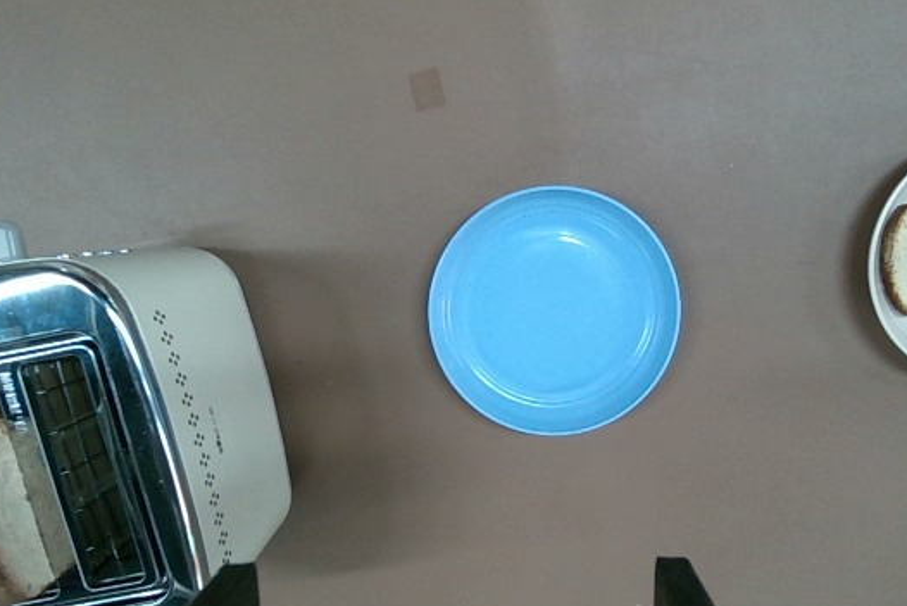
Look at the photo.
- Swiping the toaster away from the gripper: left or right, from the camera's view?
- Left
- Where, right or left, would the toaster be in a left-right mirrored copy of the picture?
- Right
